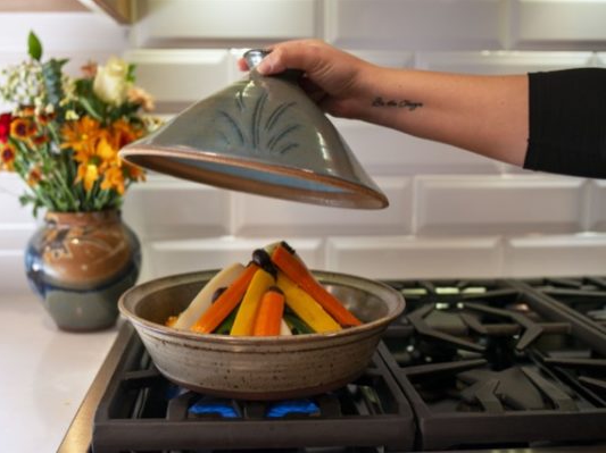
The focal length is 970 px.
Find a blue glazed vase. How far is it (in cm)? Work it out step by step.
Location: (82, 267)
Edges: (74, 330), (90, 212)
Apparent span = √((90 - 74)² + (330 - 212)²) = 119 px
Actual span ≈ 15.8 cm
Distance = focal length · actual span / apparent span = 970 · 15.8 / 119 = 128.8 cm
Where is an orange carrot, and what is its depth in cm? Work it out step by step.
Location: (312, 286)
Edges: (274, 250), (356, 325)
Apparent span = √((356 - 274)² + (325 - 250)²) = 111 px
Actual span ≈ 12.4 cm
Distance = focal length · actual span / apparent span = 970 · 12.4 / 111 = 108.4 cm
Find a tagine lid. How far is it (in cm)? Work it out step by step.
Location: (259, 145)
Edges: (121, 150), (387, 198)
Apparent span = √((387 - 121)² + (198 - 150)²) = 270 px
Actual span ≈ 25.5 cm
Distance = focal length · actual span / apparent span = 970 · 25.5 / 270 = 91.6 cm
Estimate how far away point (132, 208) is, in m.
1.47
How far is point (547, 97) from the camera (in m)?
1.13
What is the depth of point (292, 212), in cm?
148.8
